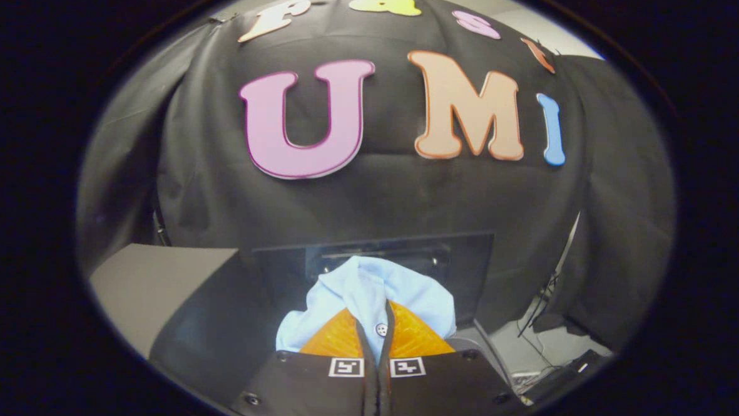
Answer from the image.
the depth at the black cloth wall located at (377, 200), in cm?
approximately 43.6 centimetres
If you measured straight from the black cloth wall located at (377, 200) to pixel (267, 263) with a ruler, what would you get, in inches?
approximately 10.5 inches
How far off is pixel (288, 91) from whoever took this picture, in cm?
approximately 34.7 centimetres
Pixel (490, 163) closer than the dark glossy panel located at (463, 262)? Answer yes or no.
no
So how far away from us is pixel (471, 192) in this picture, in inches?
approximately 17.5 inches
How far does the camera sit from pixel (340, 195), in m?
approximately 0.427 metres
